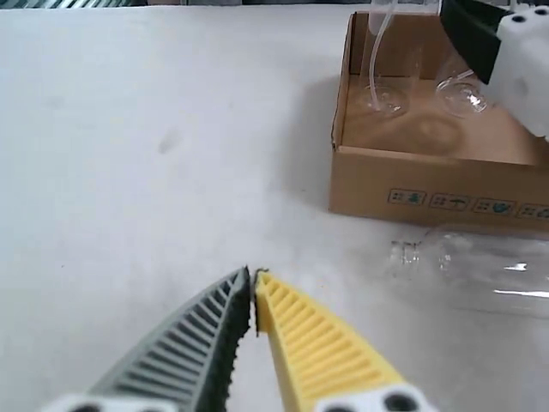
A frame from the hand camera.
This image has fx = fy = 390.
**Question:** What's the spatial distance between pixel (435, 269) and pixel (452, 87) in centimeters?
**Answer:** 17.9

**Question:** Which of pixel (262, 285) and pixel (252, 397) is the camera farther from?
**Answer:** pixel (252, 397)

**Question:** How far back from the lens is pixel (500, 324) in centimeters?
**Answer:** 20.7

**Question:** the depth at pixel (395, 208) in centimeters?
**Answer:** 24.0

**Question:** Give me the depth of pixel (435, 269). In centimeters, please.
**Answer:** 22.7

